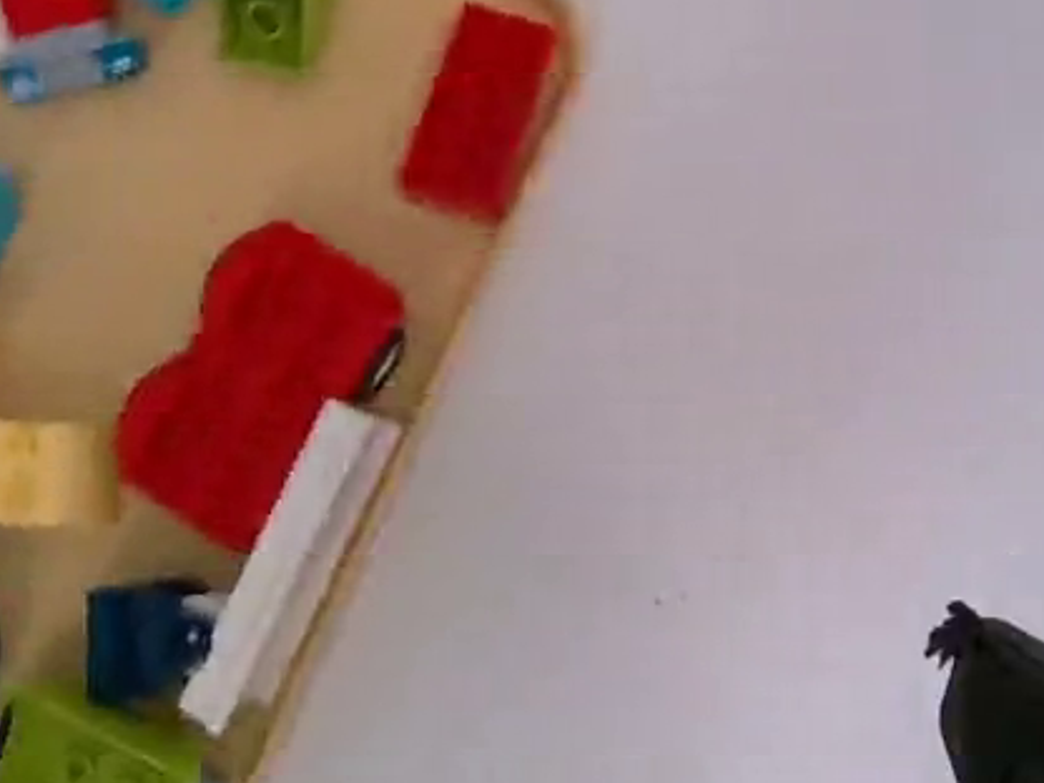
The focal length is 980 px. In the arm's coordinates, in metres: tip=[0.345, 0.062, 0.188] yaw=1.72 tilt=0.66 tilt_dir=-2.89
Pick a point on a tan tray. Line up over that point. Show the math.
Tan tray: at (372, 23)
Spot straight below the gripper: (527, 570)
Offset right in the image ≈ -0.049 m
Offset up in the image ≈ 0.184 m
Image right, in the arm's axes = (cos(yaw), sin(yaw)) = (cos(1.72), sin(1.72)) = (-0.149, 0.989)
Image up, in the arm's axes = (-sin(yaw), cos(yaw)) = (-0.989, -0.149)
Move = offset right × image right + offset up × image up = -0.049 × (-0.149, 0.989) + 0.184 × (-0.989, -0.149) = (-0.175, -0.076) m
Goal = tip + move = (0.345, 0.062) + (-0.175, -0.076) = (0.170, -0.014) m
Distance to move = √((-0.175)² + (-0.076)²) = 0.191 m
Lined up before the move (within 0.02 m)? 0.191 ≥ 0.02, so no
